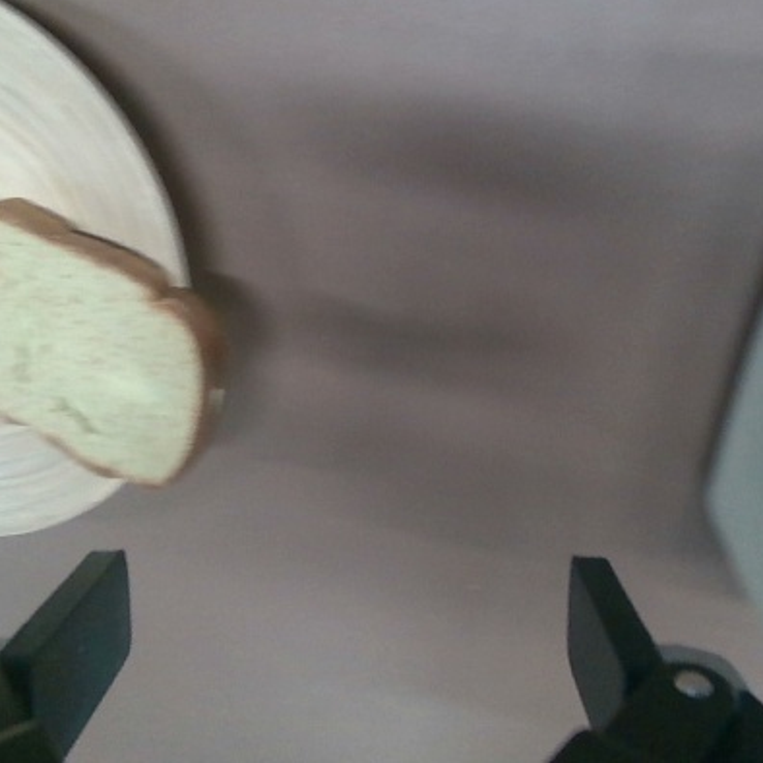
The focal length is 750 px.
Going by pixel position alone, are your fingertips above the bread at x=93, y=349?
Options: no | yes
no
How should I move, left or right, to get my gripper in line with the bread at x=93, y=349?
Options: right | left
left
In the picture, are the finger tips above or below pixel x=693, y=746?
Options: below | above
above
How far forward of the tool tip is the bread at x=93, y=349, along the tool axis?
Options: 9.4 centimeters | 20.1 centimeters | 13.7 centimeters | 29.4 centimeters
20.1 centimeters
